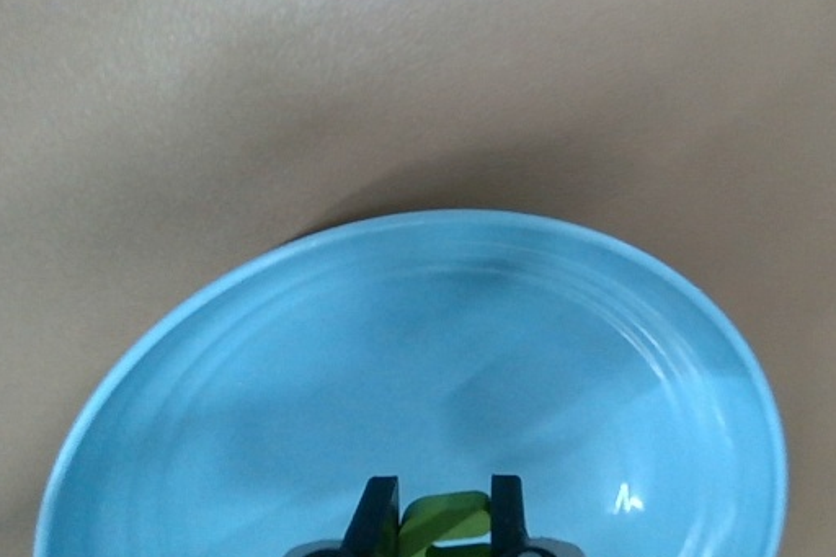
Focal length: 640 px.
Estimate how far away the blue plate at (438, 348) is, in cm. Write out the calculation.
Actual size ≈ 17.6 cm
Edges: (71, 433), (774, 407)
Size in pixels = √((774 - 71)² + (433 - 407)²) = 703 px
Distance from the camera = focal length × actual size / size in pixels = 640 × 17.6 / 703 = 16.0 cm
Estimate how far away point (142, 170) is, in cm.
15.0
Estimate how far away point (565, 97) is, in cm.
16.4
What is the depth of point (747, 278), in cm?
19.0
